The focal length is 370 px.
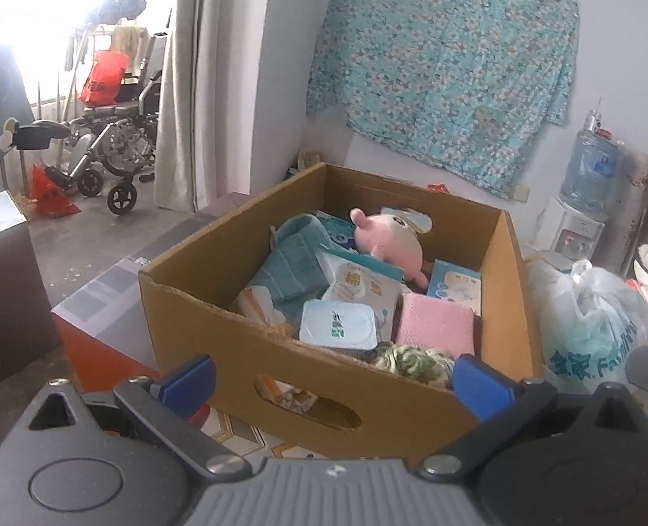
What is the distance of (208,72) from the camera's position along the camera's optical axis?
4.438 feet

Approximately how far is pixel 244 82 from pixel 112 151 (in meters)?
0.738

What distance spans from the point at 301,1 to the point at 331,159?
89.4cm

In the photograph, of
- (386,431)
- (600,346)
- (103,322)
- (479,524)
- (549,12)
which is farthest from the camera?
(549,12)

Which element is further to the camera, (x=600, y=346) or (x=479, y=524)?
(x=600, y=346)

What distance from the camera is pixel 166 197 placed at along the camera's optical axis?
1643 millimetres

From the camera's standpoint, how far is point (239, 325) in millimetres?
218

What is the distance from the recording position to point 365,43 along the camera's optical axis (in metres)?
1.687

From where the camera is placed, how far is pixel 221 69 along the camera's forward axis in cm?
140.0

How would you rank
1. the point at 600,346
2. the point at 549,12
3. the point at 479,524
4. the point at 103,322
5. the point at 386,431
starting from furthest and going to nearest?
the point at 549,12
the point at 103,322
the point at 600,346
the point at 386,431
the point at 479,524

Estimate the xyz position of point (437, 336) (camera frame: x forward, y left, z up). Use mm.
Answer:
(345, -111, -73)

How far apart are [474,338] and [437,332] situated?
0.150ft

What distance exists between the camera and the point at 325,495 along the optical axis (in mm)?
52

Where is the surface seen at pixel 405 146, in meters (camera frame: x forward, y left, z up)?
(1.858, -0.432, 0.625)

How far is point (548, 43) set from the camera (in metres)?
1.360

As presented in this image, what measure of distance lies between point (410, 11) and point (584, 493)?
206.7 centimetres

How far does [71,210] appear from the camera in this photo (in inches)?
60.59

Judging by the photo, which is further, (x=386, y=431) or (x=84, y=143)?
(x=84, y=143)

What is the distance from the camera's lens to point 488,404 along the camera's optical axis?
10.4 centimetres

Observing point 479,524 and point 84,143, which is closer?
point 479,524

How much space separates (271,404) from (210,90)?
1.492 m

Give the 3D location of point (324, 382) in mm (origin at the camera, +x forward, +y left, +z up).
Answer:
(216, 0, -73)

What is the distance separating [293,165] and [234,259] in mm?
1694
